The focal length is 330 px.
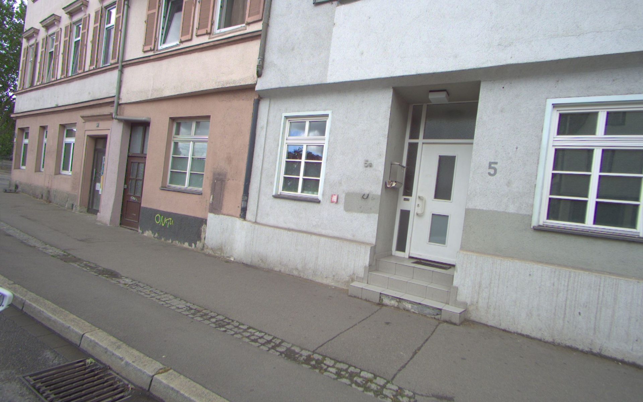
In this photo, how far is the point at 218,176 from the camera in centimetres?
765

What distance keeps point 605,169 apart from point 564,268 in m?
1.32

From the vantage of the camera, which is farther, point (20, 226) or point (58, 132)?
point (58, 132)

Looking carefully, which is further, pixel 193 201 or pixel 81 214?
pixel 81 214

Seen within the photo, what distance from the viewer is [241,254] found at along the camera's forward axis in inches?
278

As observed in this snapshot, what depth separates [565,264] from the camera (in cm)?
425

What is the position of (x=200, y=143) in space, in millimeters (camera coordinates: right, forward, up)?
(-3064, 8292, 1603)

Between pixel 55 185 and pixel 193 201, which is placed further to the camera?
pixel 55 185

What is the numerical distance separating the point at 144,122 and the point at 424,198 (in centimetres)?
800

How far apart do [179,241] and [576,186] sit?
7.97 metres

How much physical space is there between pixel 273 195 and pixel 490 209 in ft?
13.3

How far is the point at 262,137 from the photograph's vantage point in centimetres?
709

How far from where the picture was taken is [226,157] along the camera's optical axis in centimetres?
754

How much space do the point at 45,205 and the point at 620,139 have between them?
1575 cm

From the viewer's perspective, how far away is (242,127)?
23.9 feet

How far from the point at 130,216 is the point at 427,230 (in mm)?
8481

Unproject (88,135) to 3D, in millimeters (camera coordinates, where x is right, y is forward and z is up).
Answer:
(-7803, 10983, 2389)

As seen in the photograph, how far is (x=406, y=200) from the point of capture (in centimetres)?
629

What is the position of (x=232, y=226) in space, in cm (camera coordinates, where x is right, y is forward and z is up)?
(-198, 727, -35)

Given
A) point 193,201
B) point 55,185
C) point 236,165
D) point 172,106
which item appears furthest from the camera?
point 55,185

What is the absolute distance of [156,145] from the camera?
8895mm

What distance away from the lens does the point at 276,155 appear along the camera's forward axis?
6.93m

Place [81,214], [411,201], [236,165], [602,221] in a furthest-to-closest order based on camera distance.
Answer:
[81,214]
[236,165]
[411,201]
[602,221]
